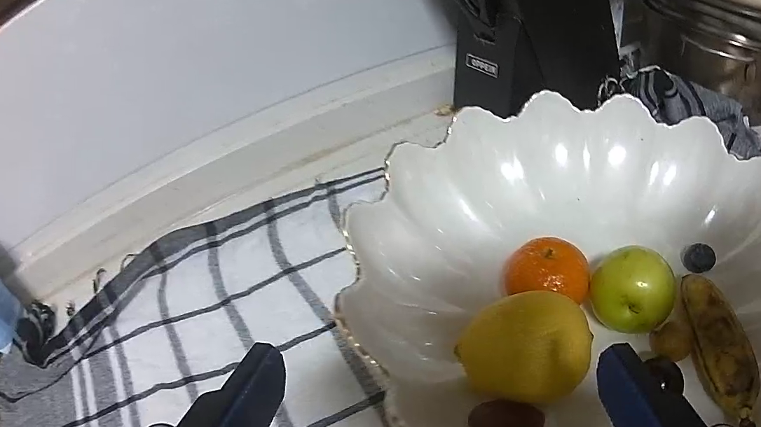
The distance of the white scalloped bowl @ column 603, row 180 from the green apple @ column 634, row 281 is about 119 mm.
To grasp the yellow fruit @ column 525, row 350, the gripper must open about 61 mm.
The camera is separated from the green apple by 204 mm.
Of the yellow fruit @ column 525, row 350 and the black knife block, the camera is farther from the black knife block.
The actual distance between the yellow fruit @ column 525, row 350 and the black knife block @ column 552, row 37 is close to 268 mm.
